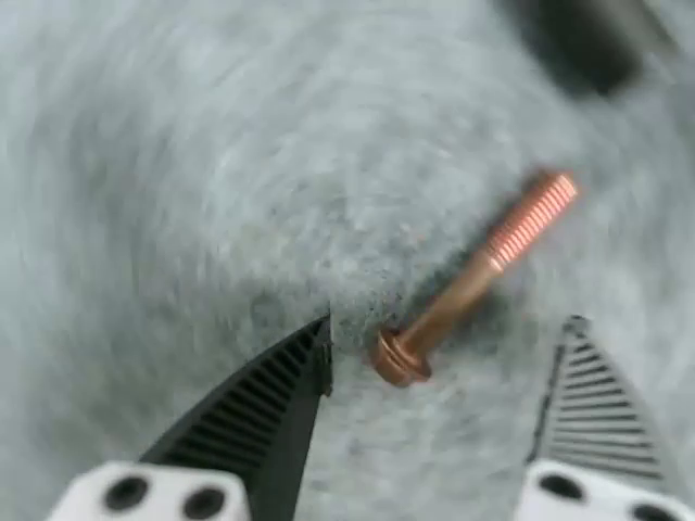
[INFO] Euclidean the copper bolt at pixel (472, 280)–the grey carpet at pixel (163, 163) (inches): 4.2
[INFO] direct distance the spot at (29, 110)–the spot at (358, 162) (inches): 4.8
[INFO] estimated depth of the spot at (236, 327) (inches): 6.7
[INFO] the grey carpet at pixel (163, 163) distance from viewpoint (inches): 6.5
